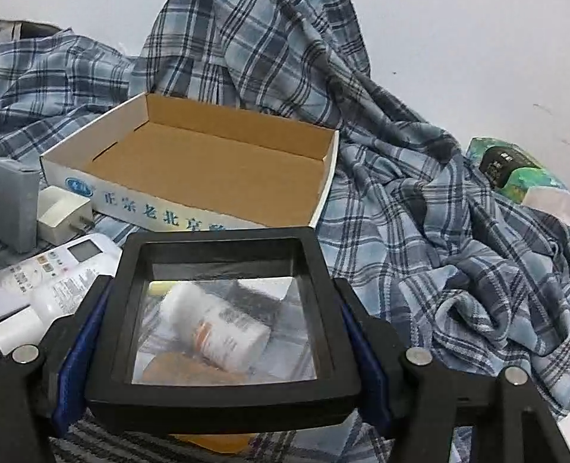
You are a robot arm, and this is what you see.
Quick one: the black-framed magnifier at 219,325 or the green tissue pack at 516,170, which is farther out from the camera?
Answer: green tissue pack
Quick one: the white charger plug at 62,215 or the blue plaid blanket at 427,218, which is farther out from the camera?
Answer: blue plaid blanket
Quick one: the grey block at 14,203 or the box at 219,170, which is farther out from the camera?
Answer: box
